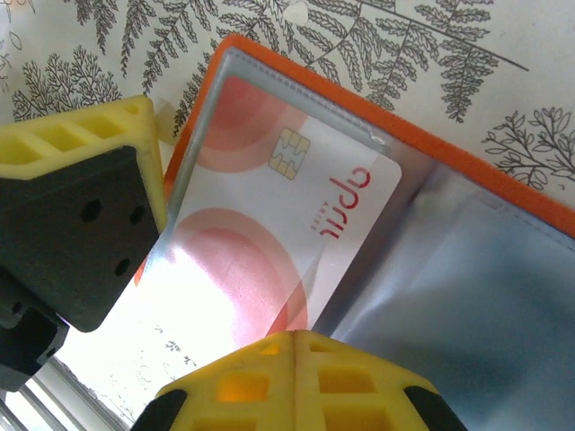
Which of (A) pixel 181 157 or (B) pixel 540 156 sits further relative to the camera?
(A) pixel 181 157

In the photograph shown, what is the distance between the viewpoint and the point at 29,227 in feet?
0.21

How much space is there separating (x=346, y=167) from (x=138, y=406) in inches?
5.50

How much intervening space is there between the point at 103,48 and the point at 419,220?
0.404 feet

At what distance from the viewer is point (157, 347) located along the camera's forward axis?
0.14 m

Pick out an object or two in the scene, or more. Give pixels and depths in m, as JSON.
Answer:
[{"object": "orange-red folding card holder", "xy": [449, 157], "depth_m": 0.082}, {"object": "orange holder", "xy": [431, 154], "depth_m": 0.084}, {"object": "pale red-blotched plastic credit card", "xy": [296, 206], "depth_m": 0.101}]

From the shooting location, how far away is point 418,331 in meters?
0.09

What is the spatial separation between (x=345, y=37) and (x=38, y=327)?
111 millimetres

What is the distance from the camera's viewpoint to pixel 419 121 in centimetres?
8.5

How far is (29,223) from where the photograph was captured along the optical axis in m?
0.07

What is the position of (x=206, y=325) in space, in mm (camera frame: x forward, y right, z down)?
(125, -30, 39)

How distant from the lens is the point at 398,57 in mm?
85

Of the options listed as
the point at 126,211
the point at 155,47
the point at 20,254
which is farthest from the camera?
the point at 155,47

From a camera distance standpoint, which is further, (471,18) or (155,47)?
(155,47)

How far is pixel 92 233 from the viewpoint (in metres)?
0.08

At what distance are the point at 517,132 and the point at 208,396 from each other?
0.08 meters

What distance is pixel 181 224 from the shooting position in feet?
0.40

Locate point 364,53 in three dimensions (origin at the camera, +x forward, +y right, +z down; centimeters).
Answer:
(8.8, 1.9, -4.1)
